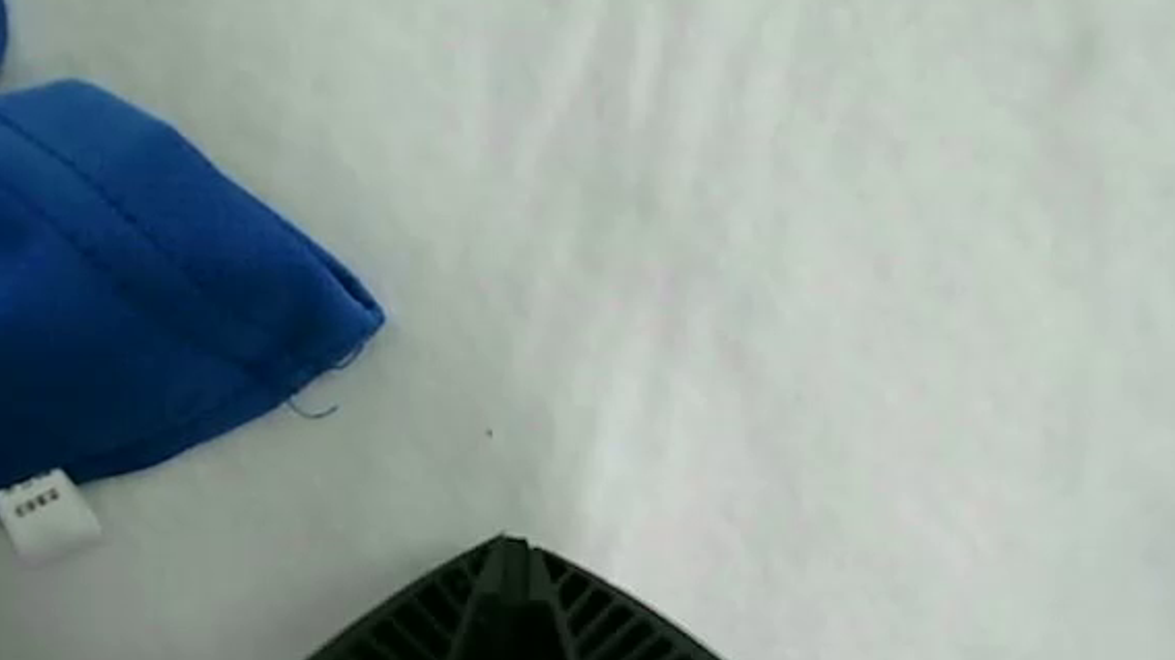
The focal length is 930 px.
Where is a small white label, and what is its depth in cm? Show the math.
Position in the image: (42, 516)
Edges: (6, 531), (85, 500)
Size in pixels = √((85 − 6)² + (531 − 500)²) = 85 px
Real size ≈ 1.4 cm
Depth = focal length × real size ÷ size in pixels = 930 × 1.4 ÷ 85 = 15.3 cm
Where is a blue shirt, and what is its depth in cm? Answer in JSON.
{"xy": [100, 290], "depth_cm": 10.8}
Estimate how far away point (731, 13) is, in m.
0.12
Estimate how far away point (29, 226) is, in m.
0.11
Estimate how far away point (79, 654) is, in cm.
14.5
